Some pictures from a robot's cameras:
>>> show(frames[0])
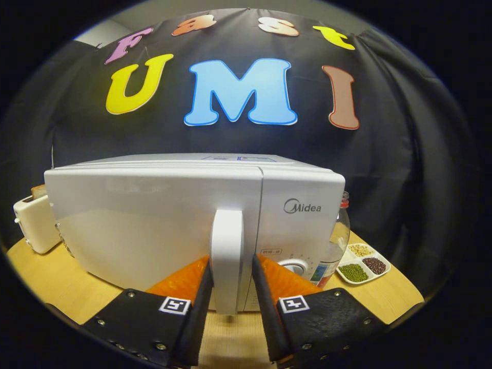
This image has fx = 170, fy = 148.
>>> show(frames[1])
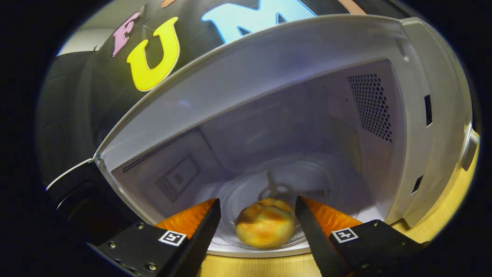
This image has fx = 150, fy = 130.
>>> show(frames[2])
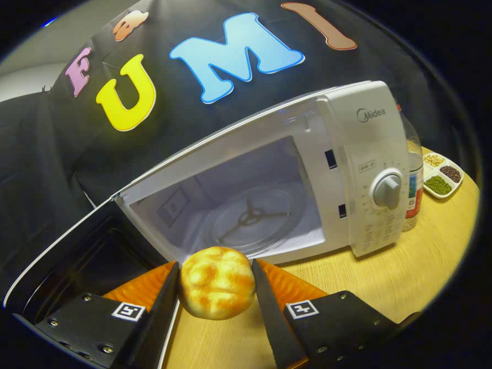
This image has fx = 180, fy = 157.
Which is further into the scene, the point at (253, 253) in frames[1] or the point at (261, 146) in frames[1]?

the point at (261, 146) in frames[1]

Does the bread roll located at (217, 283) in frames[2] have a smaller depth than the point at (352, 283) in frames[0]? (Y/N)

Y

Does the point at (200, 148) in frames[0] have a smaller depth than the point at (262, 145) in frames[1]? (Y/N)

N

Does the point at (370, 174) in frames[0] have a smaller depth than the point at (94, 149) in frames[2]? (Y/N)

Y

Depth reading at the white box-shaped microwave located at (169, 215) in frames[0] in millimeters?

~117 mm

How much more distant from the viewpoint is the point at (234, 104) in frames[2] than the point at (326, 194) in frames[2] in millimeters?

~298 mm

